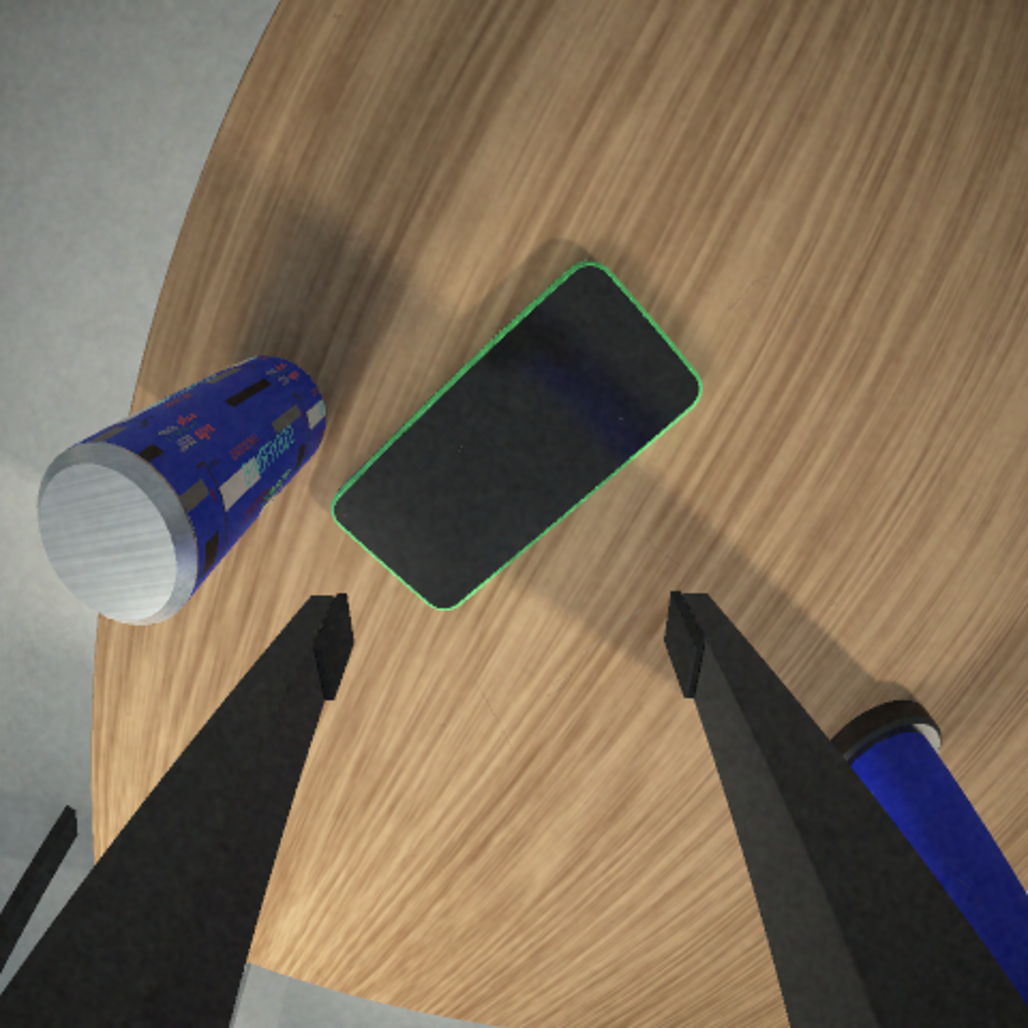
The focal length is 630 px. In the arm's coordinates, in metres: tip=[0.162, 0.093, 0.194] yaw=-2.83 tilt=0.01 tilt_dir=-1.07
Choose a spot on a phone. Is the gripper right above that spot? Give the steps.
Phone: at (519, 437)
Spot straight below the gripper: (508, 421)
Error right in the picture: about 0.004 m
Error up in the picture: about -0.007 m
Picture right, in the arm's axes = (cos(yaw), sin(yaw)) = (cos(-2.83), sin(-2.83)) = (-0.952, -0.307)
Picture up, in the arm's axes = (-sin(yaw), cos(yaw)) = (0.307, -0.952)
Move = error right * picture right + error up * picture up = 0.004 * (-0.952, -0.307) + (-0.007) * (0.307, -0.952) = (-0.006, 0.005) m
Target = tip + move = (0.162, 0.093) + (-0.006, 0.005) = (0.156, 0.098) m
Length of the move = sqrt((-0.006)^2 + 0.005^2) = 0.008 m
Lined up (within 0.02 m)? 0.008 < 0.02, so yes
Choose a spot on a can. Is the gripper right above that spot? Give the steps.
Can: at (176, 487)
Spot straight below the gripper: (508, 421)
Error right in the picture: about -0.081 m
Error up in the picture: about 0.018 m, after correcting for the viewing angle (in raw pixels, the point is below the landing spot)
Picture right, in the arm's axes = (cos(yaw), sin(yaw)) = (cos(-2.83), sin(-2.83)) = (-0.952, -0.307)
Picture up, in the arm's axes = (-sin(yaw), cos(yaw)) = (0.307, -0.952)
Move = error right * picture right + error up * picture up = -0.081 * (-0.952, -0.307) + 0.018 * (0.307, -0.952) = (0.083, 0.008) m
Target = tip + move = (0.162, 0.093) + (0.083, 0.008) = (0.245, 0.101) m
Length of the move = sqrt(0.083^2 + 0.008^2) = 0.083 m
Lined up (within 0.02 m)? 0.083 >= 0.02, so no
